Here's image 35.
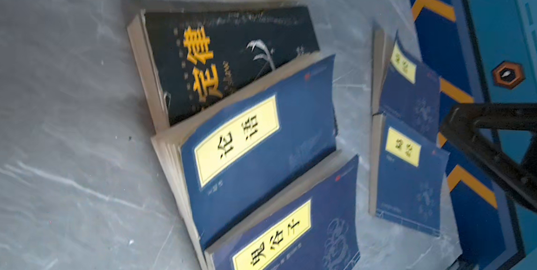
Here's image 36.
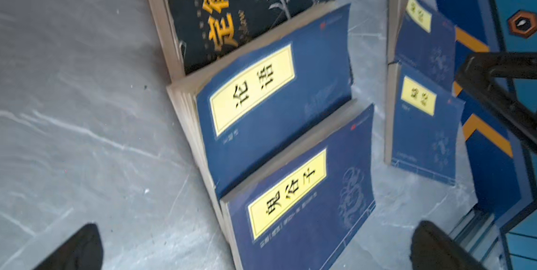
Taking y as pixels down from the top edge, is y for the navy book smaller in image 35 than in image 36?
no
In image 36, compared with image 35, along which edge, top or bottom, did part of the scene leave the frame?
top
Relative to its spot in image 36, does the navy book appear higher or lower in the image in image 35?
lower
